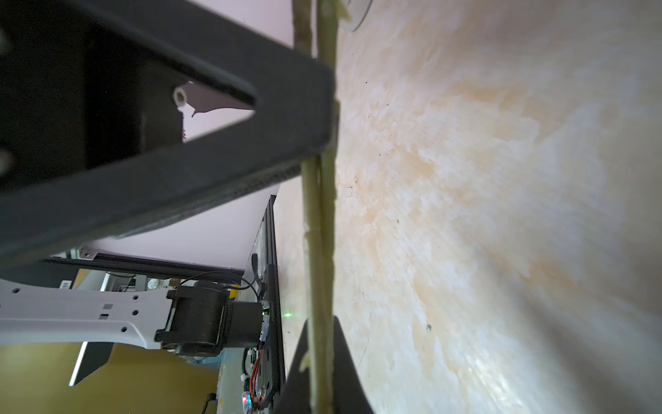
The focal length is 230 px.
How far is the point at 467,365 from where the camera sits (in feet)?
0.368

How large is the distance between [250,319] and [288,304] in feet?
0.230

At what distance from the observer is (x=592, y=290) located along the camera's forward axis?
0.082 metres

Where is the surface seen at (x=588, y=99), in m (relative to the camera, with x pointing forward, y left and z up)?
(0.093, -0.107, 0.037)

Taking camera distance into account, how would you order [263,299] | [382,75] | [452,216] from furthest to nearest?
1. [263,299]
2. [382,75]
3. [452,216]

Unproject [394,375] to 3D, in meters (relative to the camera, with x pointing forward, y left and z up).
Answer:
(0.148, -0.046, -0.105)

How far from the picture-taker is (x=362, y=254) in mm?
208

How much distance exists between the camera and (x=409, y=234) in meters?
0.163

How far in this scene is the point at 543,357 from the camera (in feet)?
0.293

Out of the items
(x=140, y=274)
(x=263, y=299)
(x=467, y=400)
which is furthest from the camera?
(x=140, y=274)

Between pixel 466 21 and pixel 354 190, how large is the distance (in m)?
0.150

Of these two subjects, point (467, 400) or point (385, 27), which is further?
point (385, 27)

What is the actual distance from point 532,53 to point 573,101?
3.5cm

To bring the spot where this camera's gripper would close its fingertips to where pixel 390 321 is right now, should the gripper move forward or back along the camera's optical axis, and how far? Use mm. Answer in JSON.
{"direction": "forward", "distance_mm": 66}

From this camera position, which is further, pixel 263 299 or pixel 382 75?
pixel 263 299

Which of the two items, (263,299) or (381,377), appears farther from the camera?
(263,299)

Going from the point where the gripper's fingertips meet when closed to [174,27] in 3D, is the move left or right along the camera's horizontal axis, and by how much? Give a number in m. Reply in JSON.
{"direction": "left", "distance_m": 0.031}

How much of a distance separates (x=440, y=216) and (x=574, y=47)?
91 millimetres

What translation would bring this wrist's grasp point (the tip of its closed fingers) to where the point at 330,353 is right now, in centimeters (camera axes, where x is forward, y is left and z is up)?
(-3.3, -0.1, 1.2)

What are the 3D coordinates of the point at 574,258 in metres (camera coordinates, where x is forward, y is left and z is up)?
(0.087, -0.095, -0.021)

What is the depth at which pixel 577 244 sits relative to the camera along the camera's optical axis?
87 mm

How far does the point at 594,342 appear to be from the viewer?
0.258 ft

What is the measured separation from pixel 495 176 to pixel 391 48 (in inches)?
7.16

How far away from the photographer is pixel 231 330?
13.65 inches

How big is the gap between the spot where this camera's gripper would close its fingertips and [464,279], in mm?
80

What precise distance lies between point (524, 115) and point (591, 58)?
0.027m

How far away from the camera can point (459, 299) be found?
0.122m
